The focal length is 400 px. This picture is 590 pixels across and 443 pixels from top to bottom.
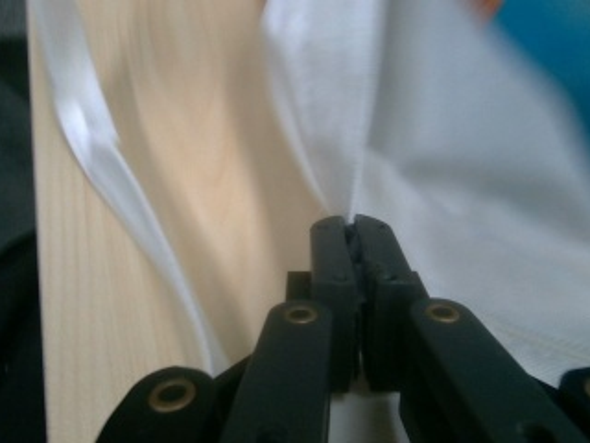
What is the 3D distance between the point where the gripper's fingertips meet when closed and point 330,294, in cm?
3.5

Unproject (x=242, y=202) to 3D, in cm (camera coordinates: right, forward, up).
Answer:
(-2.0, 15.8, 0.8)

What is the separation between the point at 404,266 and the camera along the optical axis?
8.3 cm

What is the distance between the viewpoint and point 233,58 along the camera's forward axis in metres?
0.181

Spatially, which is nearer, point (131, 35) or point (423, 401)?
point (423, 401)

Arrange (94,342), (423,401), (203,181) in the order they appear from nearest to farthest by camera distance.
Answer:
(423,401)
(94,342)
(203,181)

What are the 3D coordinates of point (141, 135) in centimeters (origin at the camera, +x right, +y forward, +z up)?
(-6.1, 16.1, 3.4)

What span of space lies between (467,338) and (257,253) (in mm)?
98

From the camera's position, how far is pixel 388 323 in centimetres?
7.8

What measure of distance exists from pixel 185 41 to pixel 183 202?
79 mm

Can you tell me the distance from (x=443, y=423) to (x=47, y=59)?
0.621ft

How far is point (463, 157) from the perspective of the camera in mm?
165

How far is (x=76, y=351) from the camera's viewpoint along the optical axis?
0.446 feet

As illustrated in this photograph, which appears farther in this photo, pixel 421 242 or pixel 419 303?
pixel 421 242

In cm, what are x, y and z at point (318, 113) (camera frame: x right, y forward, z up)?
(0.9, 16.0, 4.3)

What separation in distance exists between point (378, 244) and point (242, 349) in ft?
0.233

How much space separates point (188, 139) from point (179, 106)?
16 mm

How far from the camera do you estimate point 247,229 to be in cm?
15.5

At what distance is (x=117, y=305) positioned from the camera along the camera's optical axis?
142mm

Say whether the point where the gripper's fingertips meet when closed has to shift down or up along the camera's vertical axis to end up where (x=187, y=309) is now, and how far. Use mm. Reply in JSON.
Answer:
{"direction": "down", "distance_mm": 24}

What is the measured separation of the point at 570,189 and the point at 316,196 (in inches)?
4.17

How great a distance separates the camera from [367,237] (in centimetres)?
9.8

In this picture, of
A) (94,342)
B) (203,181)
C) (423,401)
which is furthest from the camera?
(203,181)

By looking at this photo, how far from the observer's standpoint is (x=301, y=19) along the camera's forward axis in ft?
0.543

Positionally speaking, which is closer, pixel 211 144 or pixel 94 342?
pixel 94 342

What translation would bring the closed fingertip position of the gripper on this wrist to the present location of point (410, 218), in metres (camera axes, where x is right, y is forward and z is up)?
(0.033, 0.047, 0.008)

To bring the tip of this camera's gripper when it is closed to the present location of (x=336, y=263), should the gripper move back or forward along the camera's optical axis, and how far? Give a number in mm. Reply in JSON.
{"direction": "back", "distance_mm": 26}
